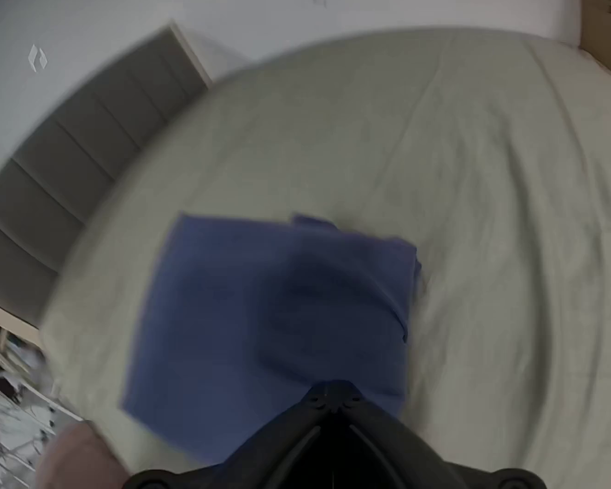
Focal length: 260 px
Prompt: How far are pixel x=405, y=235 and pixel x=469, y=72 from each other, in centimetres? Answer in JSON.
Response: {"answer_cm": 36.9}

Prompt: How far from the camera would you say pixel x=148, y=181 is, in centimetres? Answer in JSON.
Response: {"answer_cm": 47.0}

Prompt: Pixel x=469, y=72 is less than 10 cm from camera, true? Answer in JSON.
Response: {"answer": false}

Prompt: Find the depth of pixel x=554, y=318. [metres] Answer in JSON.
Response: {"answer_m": 0.112}

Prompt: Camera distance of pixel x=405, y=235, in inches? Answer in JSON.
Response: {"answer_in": 7.5}

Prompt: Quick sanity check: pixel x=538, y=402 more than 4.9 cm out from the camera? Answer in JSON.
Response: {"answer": true}

